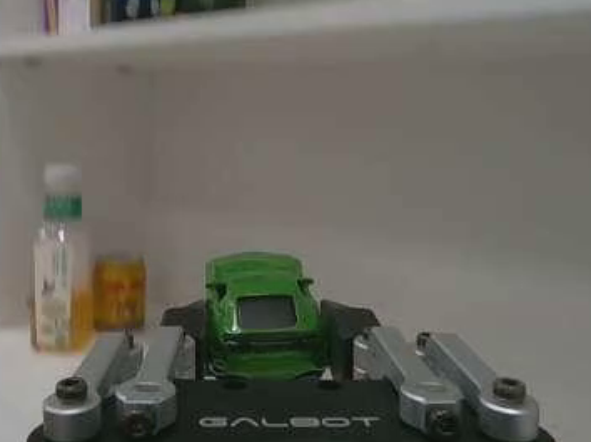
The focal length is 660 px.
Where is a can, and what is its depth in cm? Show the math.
Location: (117, 272)
Opposite edges: (95, 291), (144, 291)
Span in pixels = 144 - 95 = 49 px
Actual span ~ 5.7 cm
Distance = focal length * actual span / span in pixels = 660 * 5.7 / 49 = 76.8 cm
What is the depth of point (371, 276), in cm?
69.7
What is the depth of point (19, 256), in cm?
80.3
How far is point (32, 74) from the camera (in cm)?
78.7
